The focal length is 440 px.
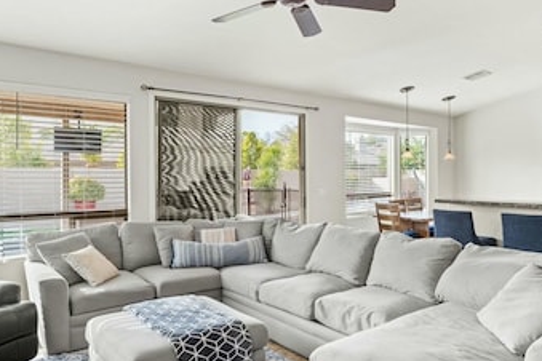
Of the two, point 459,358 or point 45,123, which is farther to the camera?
point 45,123

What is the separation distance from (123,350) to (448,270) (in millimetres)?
1980

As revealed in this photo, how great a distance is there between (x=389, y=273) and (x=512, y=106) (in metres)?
5.96

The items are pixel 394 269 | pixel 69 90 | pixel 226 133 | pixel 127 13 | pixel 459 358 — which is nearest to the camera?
pixel 459 358

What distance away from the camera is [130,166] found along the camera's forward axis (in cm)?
489

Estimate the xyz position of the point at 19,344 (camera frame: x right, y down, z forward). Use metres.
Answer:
(-1.63, 1.07, 2.98)

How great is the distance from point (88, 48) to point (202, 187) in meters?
1.97

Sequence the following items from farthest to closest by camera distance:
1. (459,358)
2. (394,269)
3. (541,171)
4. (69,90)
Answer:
(541,171) → (69,90) → (394,269) → (459,358)

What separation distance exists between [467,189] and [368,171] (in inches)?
92.7

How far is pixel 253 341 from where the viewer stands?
8.31 feet

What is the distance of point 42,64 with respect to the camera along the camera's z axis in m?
4.36

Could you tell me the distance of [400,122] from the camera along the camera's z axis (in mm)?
7584

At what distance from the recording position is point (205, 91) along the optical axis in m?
5.39

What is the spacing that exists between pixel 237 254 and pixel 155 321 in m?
1.74

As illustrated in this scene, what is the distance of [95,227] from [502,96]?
6.89 m

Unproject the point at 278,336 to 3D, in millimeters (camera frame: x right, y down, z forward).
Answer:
(69, 1161, 3284)

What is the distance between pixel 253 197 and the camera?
5.96 metres

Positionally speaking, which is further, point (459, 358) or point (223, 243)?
point (223, 243)

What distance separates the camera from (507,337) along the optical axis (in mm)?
2005

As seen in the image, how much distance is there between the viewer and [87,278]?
144 inches

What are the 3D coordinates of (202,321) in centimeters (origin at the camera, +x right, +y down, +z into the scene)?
(-38, 79, 249)

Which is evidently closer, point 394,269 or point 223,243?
point 394,269

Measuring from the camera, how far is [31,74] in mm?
4303
